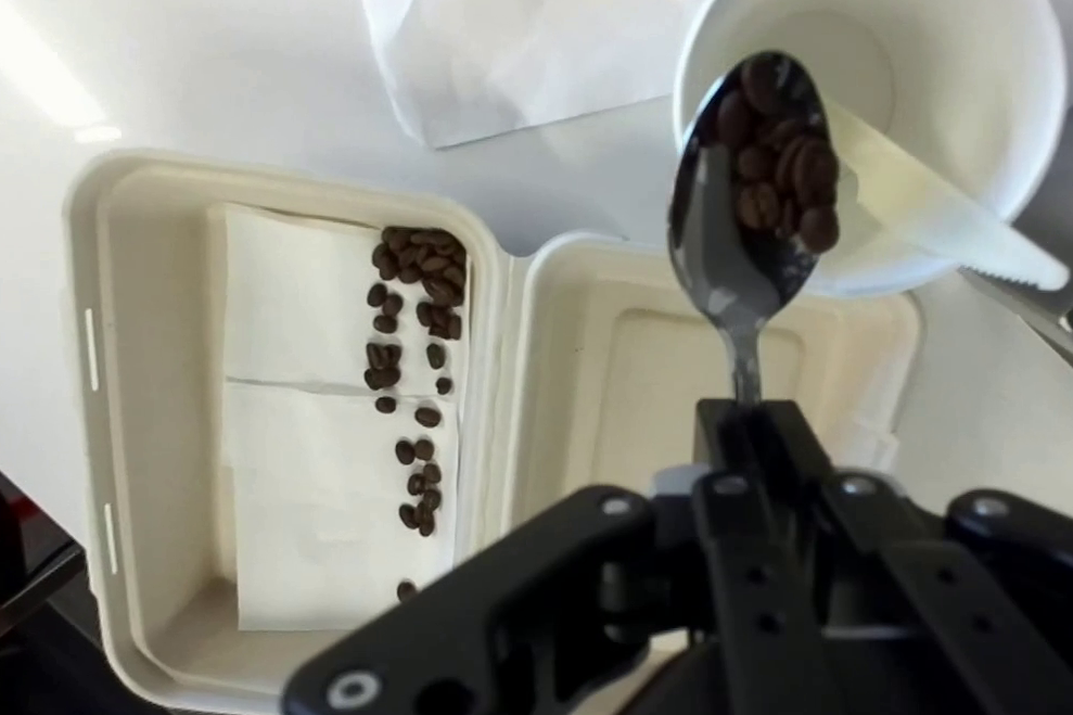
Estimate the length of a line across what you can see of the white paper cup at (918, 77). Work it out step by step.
Actual size ~ 8.7 cm
Opposite edges: (691, 29), (1064, 109)
Size in the image = sqrt((1064 - 691)**2 + (109 - 29)**2) = 381 px
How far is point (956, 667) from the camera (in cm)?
8.2
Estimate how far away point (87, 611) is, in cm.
161.9
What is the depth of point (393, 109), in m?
0.310
